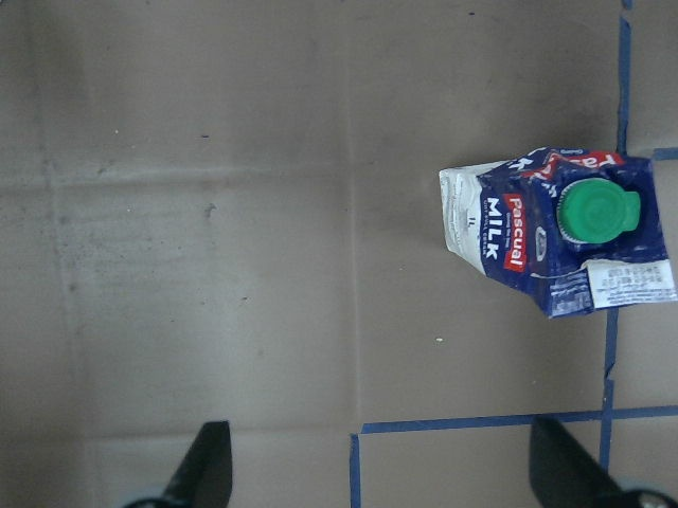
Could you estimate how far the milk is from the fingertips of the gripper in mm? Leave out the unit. 143
